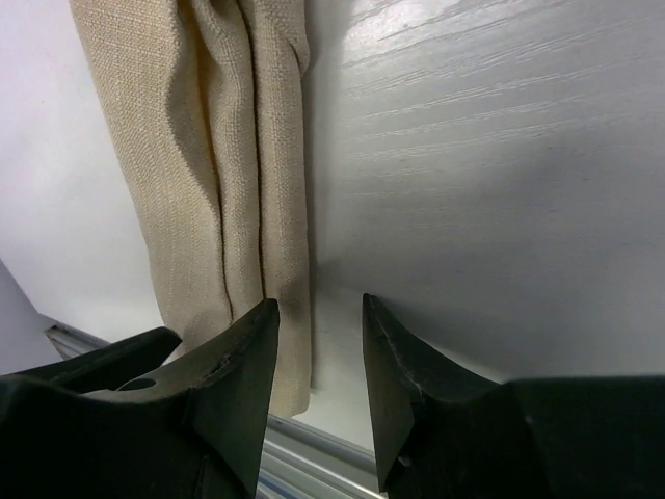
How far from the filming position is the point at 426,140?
10.5 cm

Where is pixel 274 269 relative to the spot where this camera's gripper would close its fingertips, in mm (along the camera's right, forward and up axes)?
(-17, 5, 13)

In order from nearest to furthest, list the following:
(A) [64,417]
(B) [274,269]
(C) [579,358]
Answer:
1. (A) [64,417]
2. (C) [579,358]
3. (B) [274,269]

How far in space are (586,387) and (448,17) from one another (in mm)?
82

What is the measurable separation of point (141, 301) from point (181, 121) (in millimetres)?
218

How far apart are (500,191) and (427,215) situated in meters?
0.022

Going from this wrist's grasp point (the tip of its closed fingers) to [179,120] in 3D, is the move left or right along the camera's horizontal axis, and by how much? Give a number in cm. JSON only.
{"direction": "left", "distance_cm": 4.3}

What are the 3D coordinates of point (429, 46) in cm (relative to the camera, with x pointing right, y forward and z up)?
(2.2, 9.3, 4.7)

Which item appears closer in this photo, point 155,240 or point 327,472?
point 155,240

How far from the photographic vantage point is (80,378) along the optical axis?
0.499ft

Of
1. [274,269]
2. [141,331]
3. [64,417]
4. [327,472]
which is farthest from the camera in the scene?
[141,331]

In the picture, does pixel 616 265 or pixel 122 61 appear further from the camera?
pixel 122 61

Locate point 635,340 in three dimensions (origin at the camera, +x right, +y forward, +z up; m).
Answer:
(0.072, 0.097, -0.021)

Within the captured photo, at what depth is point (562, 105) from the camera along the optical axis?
0.083 meters

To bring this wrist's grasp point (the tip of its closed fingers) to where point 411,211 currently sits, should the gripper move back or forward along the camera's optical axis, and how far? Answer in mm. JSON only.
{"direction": "back", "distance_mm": 31}

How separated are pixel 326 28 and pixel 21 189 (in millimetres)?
368

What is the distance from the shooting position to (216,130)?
0.126 m

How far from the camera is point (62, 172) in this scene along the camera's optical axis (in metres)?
0.272

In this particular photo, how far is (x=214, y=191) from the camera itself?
14.1 centimetres

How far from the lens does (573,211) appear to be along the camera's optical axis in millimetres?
91

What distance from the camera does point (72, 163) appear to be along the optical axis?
254 mm

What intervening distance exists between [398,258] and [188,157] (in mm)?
75

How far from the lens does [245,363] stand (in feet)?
0.299

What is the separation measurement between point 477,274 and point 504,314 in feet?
0.046

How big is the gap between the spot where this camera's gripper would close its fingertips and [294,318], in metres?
0.022

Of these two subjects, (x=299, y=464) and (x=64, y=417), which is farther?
(x=299, y=464)

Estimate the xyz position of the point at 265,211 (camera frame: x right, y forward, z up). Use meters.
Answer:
(-0.024, 0.143, 0.014)
